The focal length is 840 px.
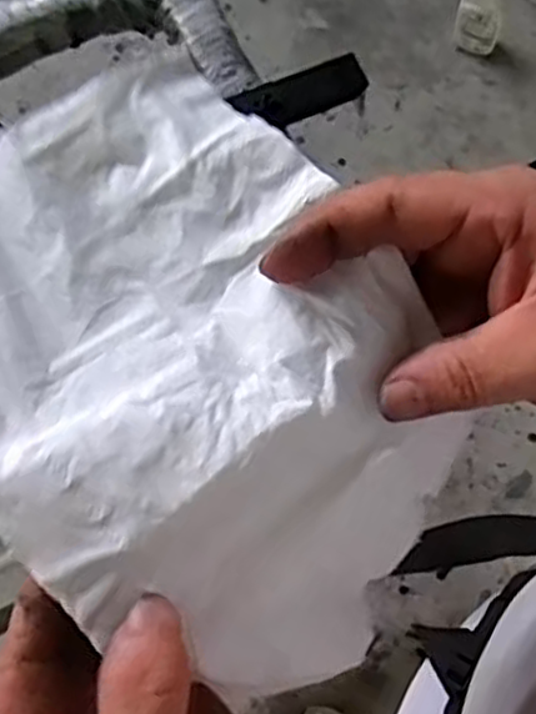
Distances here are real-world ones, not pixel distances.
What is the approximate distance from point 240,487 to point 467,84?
162.3 centimetres

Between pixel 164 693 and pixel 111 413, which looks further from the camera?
pixel 111 413

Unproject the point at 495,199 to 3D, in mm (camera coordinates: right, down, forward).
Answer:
(73, -51, 264)

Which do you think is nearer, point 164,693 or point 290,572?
point 164,693

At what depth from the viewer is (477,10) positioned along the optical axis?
165.5cm

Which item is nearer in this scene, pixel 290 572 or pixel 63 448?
pixel 63 448

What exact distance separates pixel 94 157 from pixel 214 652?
0.559ft

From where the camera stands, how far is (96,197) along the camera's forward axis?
292 mm

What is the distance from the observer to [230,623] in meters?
0.28

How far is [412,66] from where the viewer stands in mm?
1742

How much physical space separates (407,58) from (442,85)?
97 millimetres

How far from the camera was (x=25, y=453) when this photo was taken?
0.813 feet

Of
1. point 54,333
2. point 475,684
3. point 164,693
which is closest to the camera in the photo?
point 164,693

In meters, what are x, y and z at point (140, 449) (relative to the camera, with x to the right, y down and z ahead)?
(-0.038, 0.028, 0.255)

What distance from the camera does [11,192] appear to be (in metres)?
0.29

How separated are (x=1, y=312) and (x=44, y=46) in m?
0.70

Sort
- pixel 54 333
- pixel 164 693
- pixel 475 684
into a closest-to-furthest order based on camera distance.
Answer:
pixel 164 693 < pixel 54 333 < pixel 475 684

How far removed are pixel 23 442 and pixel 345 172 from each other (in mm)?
1517

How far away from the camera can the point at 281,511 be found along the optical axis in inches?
11.02

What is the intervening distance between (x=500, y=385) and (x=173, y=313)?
11.2 cm

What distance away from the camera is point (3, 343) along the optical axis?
0.27 m

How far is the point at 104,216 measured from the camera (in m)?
0.29

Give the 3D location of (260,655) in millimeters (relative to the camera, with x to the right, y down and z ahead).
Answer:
(-2, 103, 287)
